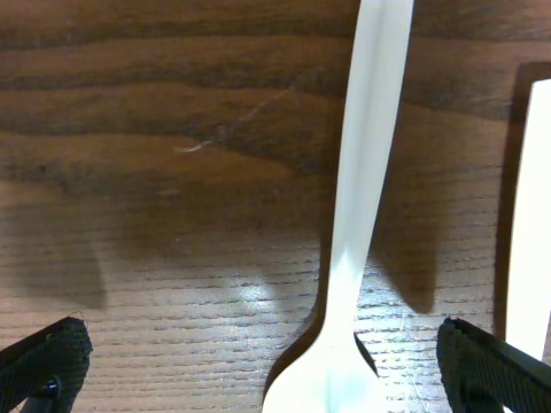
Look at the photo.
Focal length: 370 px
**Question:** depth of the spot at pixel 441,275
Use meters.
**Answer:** Approximately 0.103 meters

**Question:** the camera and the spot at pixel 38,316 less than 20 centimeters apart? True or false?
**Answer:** True

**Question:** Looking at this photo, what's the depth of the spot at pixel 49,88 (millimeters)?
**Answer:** Approximately 88 millimeters

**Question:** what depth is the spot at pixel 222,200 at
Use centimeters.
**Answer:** Approximately 9.7 centimeters

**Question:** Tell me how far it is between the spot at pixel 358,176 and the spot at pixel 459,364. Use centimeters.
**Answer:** Approximately 4.9 centimeters

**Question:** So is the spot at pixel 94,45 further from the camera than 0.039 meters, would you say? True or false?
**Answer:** True

